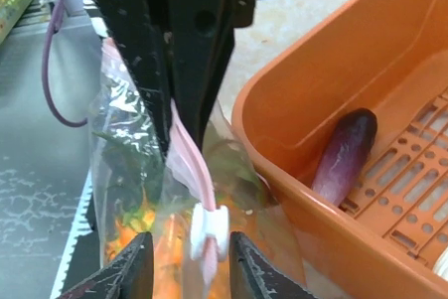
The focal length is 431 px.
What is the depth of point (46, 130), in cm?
64.6
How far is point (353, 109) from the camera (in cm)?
47.1
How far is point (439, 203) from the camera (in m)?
0.41
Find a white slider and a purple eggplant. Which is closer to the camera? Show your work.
White slider: at (209, 232), depth ~ 13.4 cm
Purple eggplant: at (343, 154), depth ~ 42.5 cm
Comparison: 13.4 < 42.5
Closer to the camera: white slider
